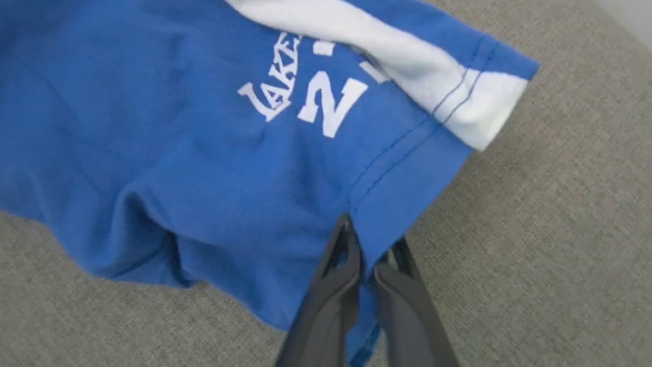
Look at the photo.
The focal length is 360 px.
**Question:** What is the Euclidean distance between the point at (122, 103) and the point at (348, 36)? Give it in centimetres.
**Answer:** 8.6 cm

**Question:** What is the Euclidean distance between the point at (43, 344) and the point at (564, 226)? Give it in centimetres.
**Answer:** 22.3 cm

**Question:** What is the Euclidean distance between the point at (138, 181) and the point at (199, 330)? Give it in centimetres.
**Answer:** 6.2 cm

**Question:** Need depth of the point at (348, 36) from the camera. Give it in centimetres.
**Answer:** 12.4 cm

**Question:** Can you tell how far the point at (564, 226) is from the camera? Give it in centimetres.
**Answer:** 15.6 cm

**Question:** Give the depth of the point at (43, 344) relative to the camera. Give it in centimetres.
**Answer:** 14.7 cm

